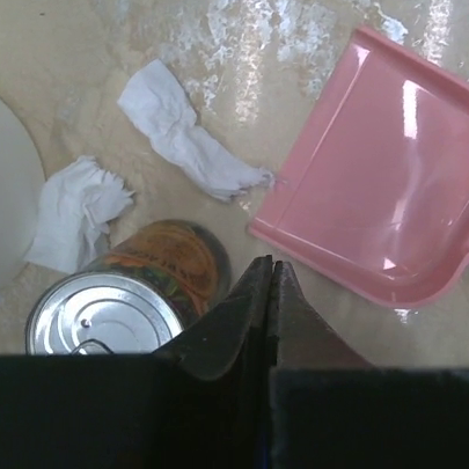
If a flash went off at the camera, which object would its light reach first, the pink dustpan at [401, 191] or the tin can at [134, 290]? the tin can
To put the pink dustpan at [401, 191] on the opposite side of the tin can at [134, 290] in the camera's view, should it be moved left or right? left
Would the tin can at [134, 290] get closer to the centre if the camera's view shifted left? yes
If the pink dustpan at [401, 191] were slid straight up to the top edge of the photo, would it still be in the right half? yes
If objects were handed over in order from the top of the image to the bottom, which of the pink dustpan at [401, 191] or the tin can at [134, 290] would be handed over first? the pink dustpan
